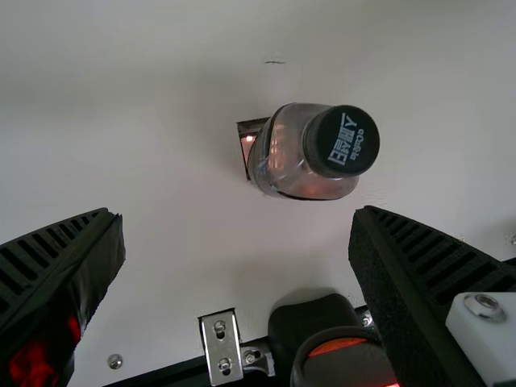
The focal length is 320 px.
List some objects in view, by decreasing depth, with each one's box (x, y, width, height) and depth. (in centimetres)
metal bracket: [200, 310, 75, 76]; 31.2 cm
clear bottle: [248, 103, 132, 97]; 18.1 cm

